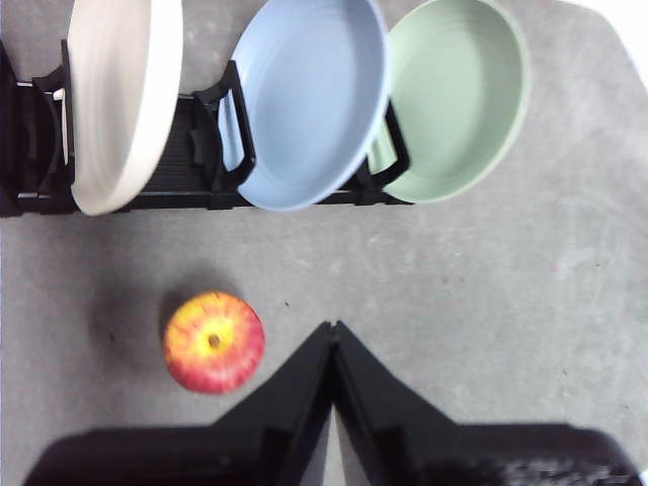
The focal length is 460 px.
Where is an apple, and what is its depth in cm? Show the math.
Pixel: (215, 338)
Edges: (164, 342), (264, 342)
Size in the image = 264 - 164 = 100 px
Physical size: about 7.0 cm
Depth = focal length * physical size / size in the image = 460 * 7.0 / 100 = 32.2 cm
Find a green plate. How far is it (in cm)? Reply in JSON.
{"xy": [462, 80], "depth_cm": 45.1}
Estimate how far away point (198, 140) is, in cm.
42.8
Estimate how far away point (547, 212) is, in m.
0.626
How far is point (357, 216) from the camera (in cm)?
49.4
